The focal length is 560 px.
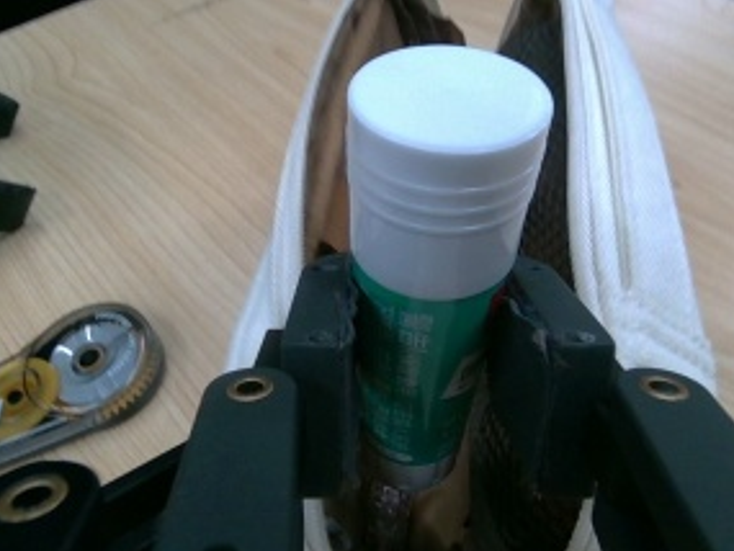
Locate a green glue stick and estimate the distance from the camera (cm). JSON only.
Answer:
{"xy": [421, 369], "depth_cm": 9.0}

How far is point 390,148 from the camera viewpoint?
0.068m

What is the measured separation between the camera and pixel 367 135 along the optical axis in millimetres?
70

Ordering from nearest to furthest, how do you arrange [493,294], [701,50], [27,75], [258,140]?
[493,294]
[258,140]
[701,50]
[27,75]

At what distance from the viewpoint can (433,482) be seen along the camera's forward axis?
10.8 centimetres

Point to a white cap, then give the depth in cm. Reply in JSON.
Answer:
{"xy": [446, 160], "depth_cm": 6.6}

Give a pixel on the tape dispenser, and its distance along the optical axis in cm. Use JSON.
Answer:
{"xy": [24, 402], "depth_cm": 19.8}

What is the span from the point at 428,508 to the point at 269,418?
6.0 cm

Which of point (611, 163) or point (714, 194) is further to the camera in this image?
point (714, 194)

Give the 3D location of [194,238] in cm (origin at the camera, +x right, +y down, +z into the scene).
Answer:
(-7.9, -1.7, 25.8)

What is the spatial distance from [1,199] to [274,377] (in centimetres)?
23.8

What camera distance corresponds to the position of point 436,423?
0.318 feet

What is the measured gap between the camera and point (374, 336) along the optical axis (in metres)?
0.091

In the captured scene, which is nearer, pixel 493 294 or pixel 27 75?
pixel 493 294

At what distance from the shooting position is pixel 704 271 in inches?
8.95

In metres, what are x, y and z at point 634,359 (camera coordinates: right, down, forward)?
(0.039, 0.012, 0.081)

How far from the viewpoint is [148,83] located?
0.337m

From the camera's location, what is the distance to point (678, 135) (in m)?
0.279

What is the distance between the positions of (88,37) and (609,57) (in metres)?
0.363

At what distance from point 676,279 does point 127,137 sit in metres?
0.286
